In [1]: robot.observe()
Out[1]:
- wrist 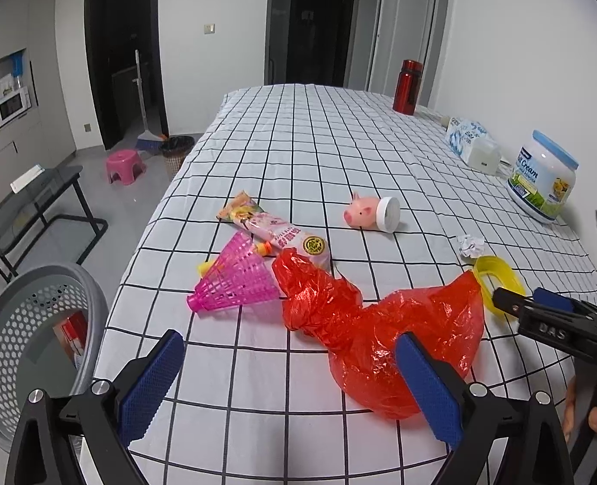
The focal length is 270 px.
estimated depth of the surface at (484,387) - 2.4 in
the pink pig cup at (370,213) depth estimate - 10.7 in
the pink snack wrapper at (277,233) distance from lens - 9.7 in
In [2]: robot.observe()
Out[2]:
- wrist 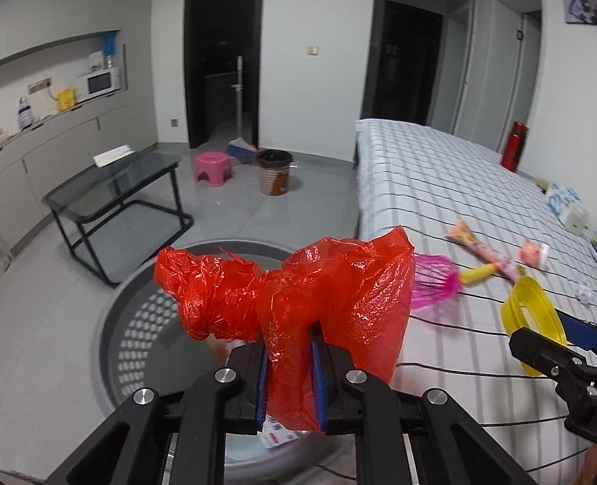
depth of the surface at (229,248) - 12.5 in
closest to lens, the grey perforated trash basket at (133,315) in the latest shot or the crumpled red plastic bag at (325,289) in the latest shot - the crumpled red plastic bag
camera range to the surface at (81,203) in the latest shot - 35.9 in
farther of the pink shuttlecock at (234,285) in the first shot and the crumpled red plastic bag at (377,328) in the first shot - the pink shuttlecock
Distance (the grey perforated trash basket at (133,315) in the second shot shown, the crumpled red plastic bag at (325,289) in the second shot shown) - 10.0 in
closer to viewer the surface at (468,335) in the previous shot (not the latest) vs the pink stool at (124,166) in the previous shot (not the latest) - the surface at (468,335) in the previous shot (not the latest)
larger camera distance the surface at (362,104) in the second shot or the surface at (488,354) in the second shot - the surface at (362,104) in the second shot
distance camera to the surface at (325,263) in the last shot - 4.7 in
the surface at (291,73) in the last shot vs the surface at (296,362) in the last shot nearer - the surface at (296,362) in the last shot
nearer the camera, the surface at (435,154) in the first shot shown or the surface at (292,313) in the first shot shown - the surface at (292,313) in the first shot shown
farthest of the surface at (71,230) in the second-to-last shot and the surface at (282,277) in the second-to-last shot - the surface at (71,230) in the second-to-last shot
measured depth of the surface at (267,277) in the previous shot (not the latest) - 7.4 in
